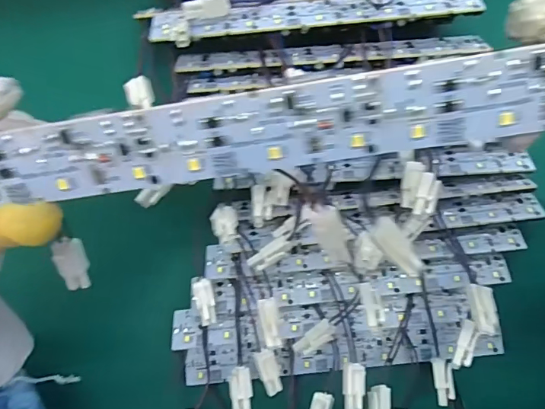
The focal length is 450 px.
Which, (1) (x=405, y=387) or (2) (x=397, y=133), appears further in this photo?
(1) (x=405, y=387)

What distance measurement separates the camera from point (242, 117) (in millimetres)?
125

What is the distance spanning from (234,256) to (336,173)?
0.08 m

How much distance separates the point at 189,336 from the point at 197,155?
17.7 cm

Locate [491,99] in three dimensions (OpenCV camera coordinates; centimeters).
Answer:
(5.9, -2.8, 11.8)

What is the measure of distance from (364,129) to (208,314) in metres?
0.17

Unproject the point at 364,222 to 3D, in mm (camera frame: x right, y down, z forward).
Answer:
(58, 11, 281)

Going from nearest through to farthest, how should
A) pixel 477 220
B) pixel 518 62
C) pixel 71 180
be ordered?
1. pixel 518 62
2. pixel 71 180
3. pixel 477 220

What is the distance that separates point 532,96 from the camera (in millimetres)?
117

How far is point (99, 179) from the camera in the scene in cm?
13.7

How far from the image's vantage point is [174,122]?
4.98 inches

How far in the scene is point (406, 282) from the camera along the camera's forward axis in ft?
0.90

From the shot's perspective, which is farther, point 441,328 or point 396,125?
point 441,328

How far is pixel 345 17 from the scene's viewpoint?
0.852 ft

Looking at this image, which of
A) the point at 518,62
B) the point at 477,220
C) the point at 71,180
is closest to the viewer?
the point at 518,62

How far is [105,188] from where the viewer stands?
0.458 ft

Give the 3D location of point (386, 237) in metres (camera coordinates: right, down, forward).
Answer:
(0.044, 0.012, 0.173)

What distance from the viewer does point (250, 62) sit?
0.906 ft

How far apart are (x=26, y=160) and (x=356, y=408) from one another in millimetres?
200

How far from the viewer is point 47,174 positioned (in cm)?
13.7

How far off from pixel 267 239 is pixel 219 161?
0.15m

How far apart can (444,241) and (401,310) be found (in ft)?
0.16

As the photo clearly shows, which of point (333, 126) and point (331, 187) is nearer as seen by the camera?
point (333, 126)
